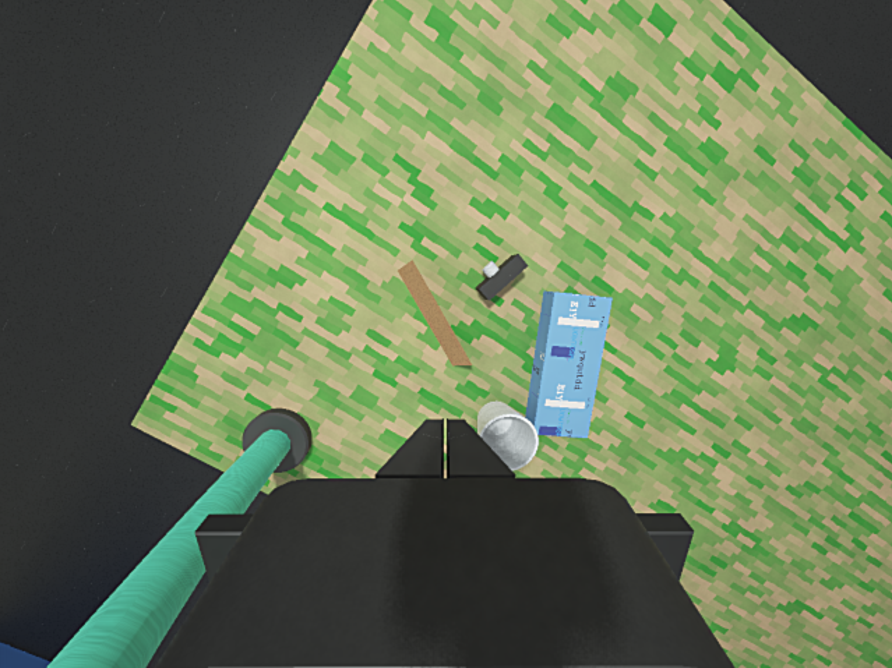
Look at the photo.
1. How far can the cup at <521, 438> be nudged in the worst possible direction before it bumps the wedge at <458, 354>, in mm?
69
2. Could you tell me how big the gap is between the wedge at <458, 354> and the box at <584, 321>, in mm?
97
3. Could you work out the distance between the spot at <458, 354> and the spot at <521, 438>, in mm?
147
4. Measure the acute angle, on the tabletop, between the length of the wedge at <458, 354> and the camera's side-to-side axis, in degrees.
61
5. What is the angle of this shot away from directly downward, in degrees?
10
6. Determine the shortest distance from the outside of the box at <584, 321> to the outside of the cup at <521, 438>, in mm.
11
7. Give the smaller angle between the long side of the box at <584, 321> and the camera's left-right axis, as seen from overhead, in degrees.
84
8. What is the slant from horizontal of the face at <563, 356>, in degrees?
0
